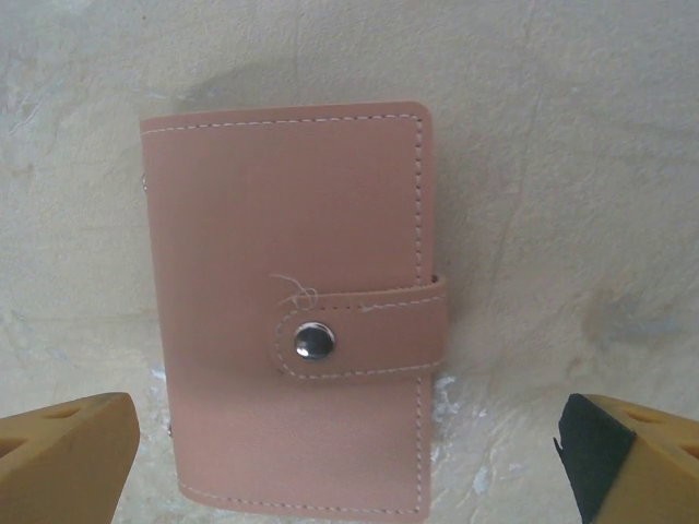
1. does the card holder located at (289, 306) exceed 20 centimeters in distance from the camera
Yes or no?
no
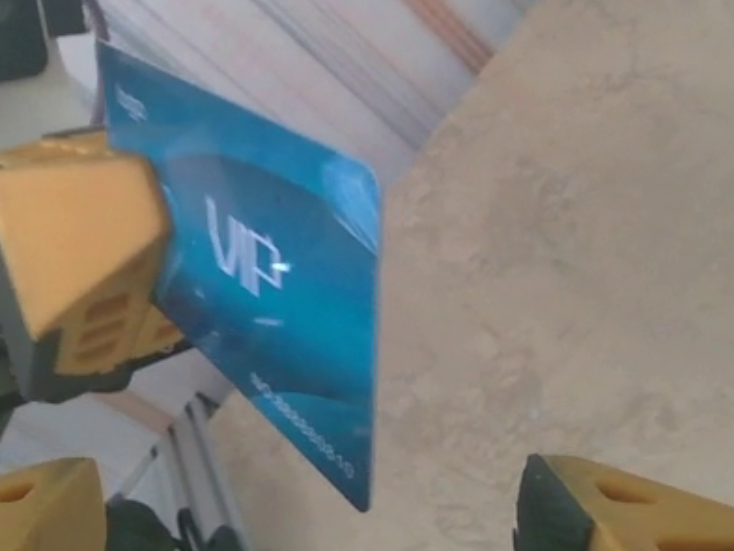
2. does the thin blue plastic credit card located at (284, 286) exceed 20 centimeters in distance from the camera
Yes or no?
no
